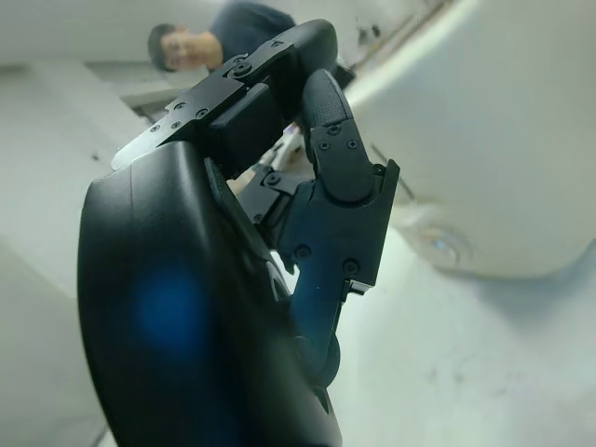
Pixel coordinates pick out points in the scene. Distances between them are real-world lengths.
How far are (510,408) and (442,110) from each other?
0.532 ft

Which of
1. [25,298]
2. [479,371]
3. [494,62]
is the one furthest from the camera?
[25,298]

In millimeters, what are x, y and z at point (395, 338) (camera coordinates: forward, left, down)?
(227, -86, 101)

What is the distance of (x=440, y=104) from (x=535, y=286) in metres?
0.139

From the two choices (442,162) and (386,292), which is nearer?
(442,162)

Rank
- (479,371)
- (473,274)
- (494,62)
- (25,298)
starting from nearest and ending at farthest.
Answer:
(494,62) < (479,371) < (473,274) < (25,298)

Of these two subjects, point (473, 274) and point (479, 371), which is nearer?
point (479, 371)

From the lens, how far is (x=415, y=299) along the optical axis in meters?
0.239

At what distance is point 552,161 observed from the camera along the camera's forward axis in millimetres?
142

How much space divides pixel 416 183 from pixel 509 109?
6.1 centimetres

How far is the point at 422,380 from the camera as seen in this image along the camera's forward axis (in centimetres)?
18.8

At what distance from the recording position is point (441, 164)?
15.8cm

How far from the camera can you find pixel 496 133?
0.139 m

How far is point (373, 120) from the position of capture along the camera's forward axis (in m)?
0.168

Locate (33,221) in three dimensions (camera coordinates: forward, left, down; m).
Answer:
(1.236, 1.163, 0.023)

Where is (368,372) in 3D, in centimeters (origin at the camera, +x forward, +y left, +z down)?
(22.1, -6.2, 12.5)

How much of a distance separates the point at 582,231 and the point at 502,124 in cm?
8.2

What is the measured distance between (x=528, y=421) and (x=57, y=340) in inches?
55.47

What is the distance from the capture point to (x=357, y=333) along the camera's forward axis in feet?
0.845

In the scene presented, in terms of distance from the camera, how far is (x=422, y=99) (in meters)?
0.142

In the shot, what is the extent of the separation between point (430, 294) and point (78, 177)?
182.3 centimetres

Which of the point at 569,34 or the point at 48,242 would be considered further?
the point at 48,242

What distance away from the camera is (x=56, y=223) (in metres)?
1.293
